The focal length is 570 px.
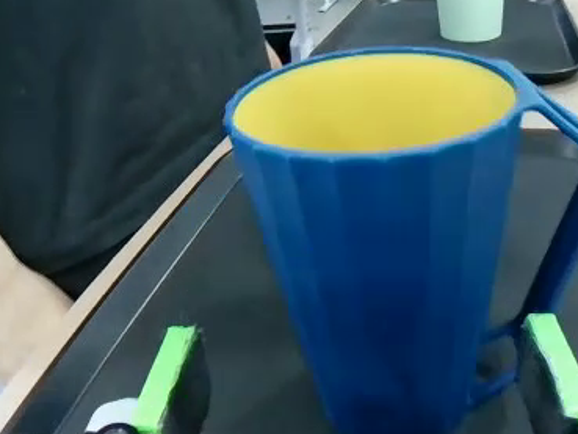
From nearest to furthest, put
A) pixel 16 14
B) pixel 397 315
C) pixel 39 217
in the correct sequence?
pixel 397 315 → pixel 16 14 → pixel 39 217

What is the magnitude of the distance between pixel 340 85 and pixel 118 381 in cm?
15.2

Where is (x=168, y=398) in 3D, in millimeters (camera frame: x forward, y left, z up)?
(109, 25, -36)

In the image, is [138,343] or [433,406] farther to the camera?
[138,343]

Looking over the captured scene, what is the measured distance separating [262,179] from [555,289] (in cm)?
10.4

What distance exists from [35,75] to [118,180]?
0.309 feet

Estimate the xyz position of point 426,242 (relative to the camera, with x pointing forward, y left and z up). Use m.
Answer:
(0.124, -0.031, -0.006)

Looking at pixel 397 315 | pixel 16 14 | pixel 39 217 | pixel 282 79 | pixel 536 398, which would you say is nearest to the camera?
pixel 536 398

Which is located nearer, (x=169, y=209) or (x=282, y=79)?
(x=282, y=79)

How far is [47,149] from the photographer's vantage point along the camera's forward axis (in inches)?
14.00

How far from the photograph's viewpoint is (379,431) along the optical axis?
179mm

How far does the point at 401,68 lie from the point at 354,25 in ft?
1.604

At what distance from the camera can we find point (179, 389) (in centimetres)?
11.7

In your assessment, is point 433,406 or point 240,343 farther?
point 240,343

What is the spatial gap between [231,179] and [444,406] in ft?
0.721

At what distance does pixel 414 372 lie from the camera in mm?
153

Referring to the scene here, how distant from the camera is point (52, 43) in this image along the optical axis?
34.1cm

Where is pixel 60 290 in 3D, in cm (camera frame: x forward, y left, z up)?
(39.5, 16.9, -5.5)

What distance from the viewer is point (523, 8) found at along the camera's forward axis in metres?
0.627

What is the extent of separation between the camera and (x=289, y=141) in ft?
0.522

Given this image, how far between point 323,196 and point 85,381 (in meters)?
0.163

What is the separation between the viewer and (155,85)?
405mm

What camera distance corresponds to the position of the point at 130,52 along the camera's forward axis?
0.384 metres
